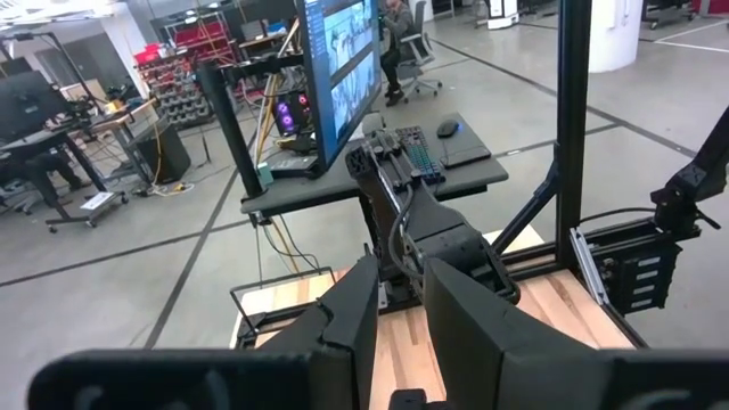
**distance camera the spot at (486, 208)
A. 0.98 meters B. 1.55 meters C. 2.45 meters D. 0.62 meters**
C

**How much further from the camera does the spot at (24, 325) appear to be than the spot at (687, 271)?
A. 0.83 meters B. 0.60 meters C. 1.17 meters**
A

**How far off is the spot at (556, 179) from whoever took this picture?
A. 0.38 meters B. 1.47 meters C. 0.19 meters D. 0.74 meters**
D

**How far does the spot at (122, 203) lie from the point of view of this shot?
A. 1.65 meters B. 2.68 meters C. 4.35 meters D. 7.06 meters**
C

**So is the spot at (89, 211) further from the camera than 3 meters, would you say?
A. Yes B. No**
A

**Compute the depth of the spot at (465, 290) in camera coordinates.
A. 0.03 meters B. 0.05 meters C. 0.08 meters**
C

